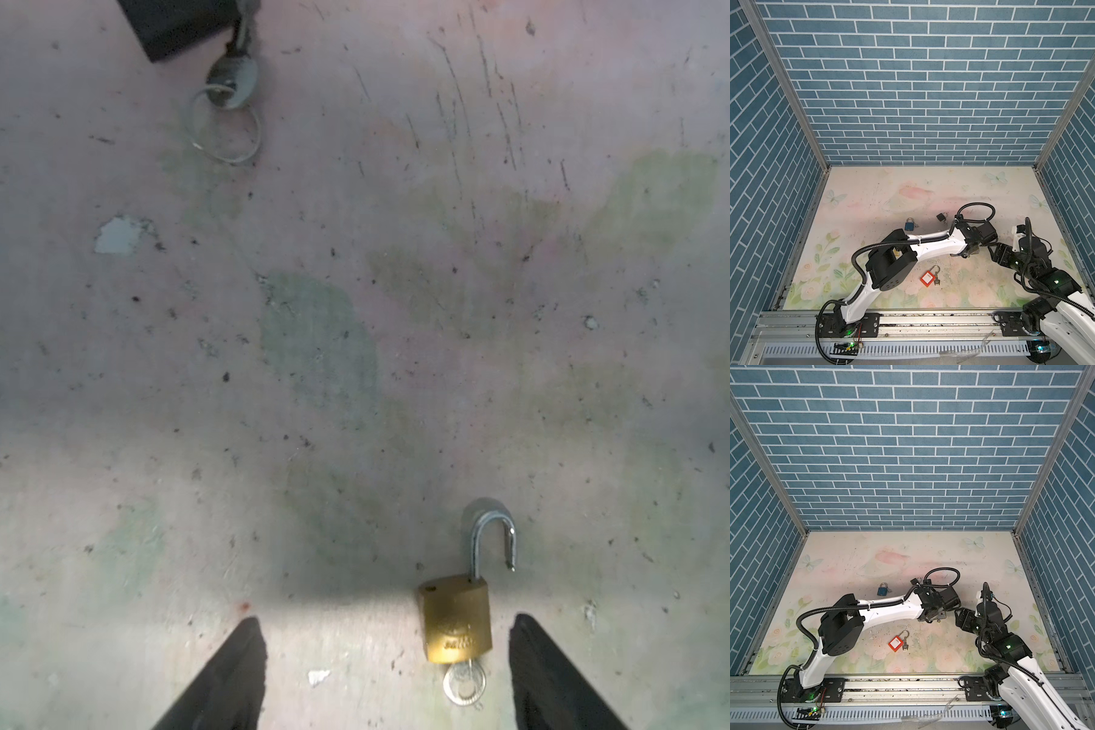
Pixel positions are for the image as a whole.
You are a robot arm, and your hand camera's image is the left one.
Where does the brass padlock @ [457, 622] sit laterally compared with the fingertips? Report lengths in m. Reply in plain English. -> Measured sideways from the fingers, the position of the brass padlock @ [457, 622] is 0.023 m to the right.
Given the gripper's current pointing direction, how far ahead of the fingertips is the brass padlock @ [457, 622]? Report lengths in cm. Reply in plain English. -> Projected onto the approach axis, the distance from the fingertips to the brass padlock @ [457, 622] comes to 2.0 cm.
